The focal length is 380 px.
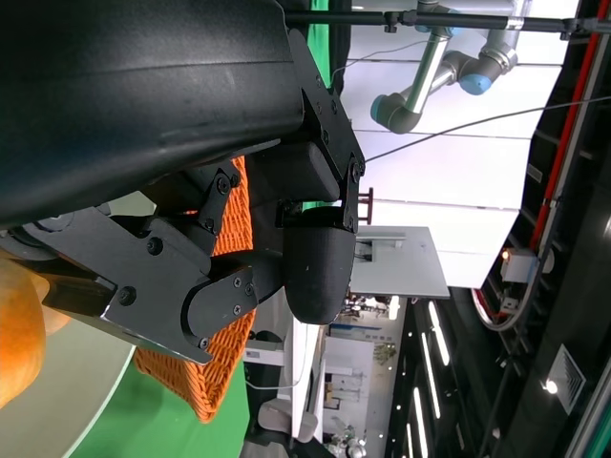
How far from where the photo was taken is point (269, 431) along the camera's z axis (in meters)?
1.780

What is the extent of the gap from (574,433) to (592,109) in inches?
118.52

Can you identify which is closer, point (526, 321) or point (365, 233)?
point (365, 233)

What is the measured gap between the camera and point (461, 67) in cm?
150.4

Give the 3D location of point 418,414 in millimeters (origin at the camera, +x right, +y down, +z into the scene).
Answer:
(1688, 2912, 5845)

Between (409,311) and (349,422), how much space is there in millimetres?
2015

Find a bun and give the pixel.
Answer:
(15, 334)

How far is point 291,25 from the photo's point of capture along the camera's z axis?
2.508 ft

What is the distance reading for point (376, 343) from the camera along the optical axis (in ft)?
18.250

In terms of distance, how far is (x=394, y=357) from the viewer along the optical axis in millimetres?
5579

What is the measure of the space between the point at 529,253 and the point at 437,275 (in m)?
3.339

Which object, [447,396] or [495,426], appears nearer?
[495,426]

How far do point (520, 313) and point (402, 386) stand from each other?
2.284 meters

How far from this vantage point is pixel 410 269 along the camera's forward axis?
1471 millimetres

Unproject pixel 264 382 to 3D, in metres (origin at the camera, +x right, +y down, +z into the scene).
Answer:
(-0.196, 0.639, 1.564)

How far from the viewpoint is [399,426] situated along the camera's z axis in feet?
19.430

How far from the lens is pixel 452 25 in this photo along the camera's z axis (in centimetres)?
74.6

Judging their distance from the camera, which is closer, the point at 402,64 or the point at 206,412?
the point at 206,412
